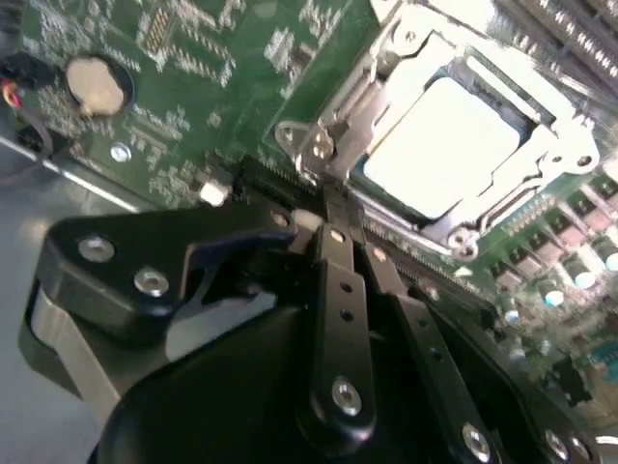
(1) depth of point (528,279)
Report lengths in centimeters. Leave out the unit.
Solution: 17.6
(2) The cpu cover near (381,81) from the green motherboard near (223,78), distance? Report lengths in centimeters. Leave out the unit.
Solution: 5.5
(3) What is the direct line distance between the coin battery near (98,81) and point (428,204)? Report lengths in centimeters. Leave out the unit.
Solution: 12.8
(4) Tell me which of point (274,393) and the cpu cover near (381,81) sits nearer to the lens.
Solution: point (274,393)
